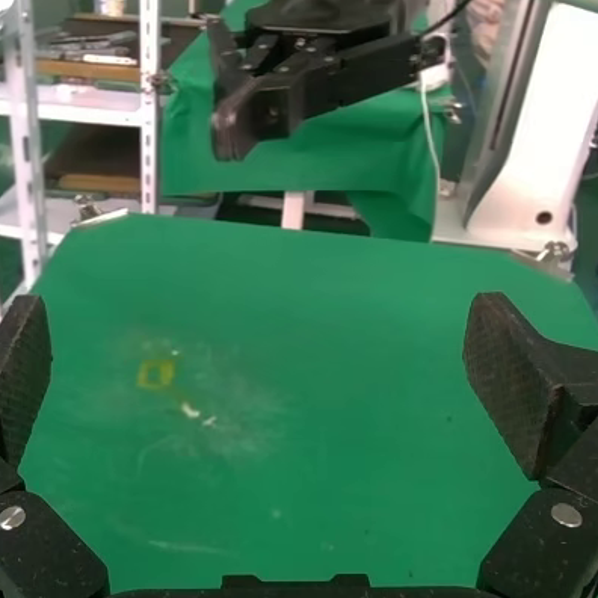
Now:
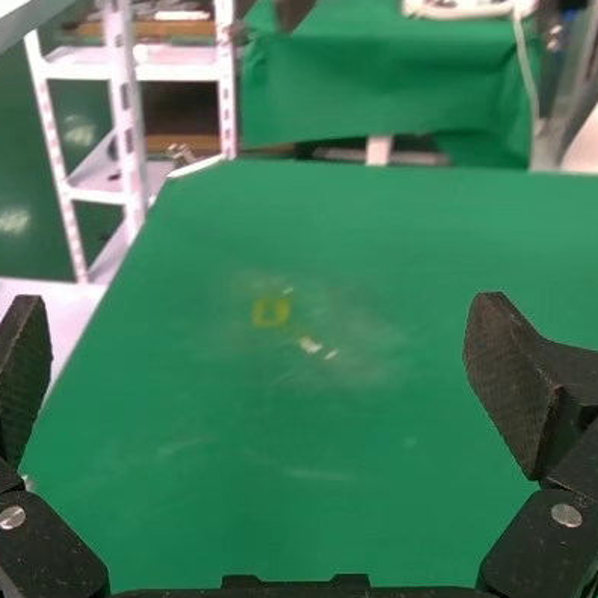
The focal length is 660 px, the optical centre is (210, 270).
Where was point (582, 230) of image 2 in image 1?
[460, 303]
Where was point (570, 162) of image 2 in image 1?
[474, 224]
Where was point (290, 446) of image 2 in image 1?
[158, 516]
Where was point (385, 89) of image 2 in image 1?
[301, 148]
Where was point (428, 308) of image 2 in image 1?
[309, 376]
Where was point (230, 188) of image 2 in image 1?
[133, 243]
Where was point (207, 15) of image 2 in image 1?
[134, 62]
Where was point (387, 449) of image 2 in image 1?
[253, 520]
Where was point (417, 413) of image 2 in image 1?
[286, 483]
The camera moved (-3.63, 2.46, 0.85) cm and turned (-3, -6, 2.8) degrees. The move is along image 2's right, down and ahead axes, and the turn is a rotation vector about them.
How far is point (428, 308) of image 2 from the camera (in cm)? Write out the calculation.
Match in image 1: (309, 376)
Lens distortion: small
Without the rotation = (309, 376) rotated by (3, 6, -2.8) degrees = (384, 336)
Disparity in x = 384 - 428 = -44 px
Pixels from centre = 384 - 210 = 174 px
Depth = (focal length · move right - pixels from centre · move ahead) / disparity = (660 · (-3.63) - 174 · 0.85) / (-44) = (-2395.8 - 147.9) / (-44) = -2543.7 / (-44) = 57.8 cm
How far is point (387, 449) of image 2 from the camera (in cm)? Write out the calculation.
Match in image 1: (253, 520)
Lens distortion: small
Without the rotation = (253, 520) rotated by (3, 6, -2.8) degrees = (333, 480)
Disparity in x = 333 - 387 = -54 px
Pixels from centre = 333 - 210 = 123 px
Depth = (focal length · move right - pixels from centre · move ahead) / disparity = (660 · (-3.63) - 123 · 0.85) / (-54) = (-2395.8 - 104.55) / (-54) = -2500.35 / (-54) = 46.3 cm
